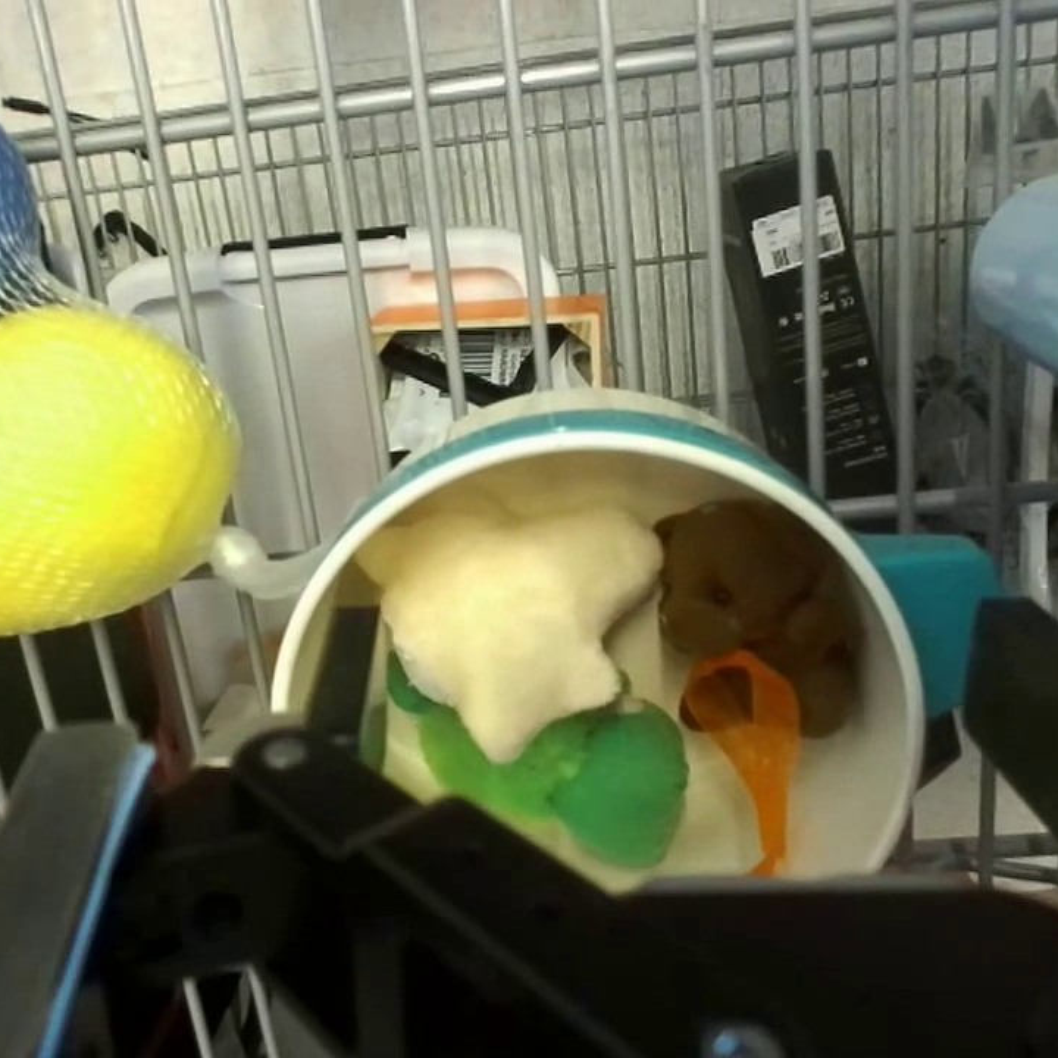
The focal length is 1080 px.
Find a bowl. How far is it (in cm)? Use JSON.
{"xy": [847, 797], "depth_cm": 21.5}
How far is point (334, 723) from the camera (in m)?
0.12
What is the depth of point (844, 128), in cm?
79.5
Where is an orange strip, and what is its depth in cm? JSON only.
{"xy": [761, 742], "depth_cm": 23.0}
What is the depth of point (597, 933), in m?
0.08
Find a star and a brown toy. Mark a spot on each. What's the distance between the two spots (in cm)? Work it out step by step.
Star: pixel (517, 619), depth ≈ 22.7 cm
Brown toy: pixel (758, 597), depth ≈ 22.3 cm
Gap across the image ≈ 5.0 cm
Depth gap = 22.7 - 22.3 = 0.4 cm
Total distance = sqrt(gap across the image^2 + depth gap^2) = sqrt(5.0^2 + 0.4^2) = 5.0 cm
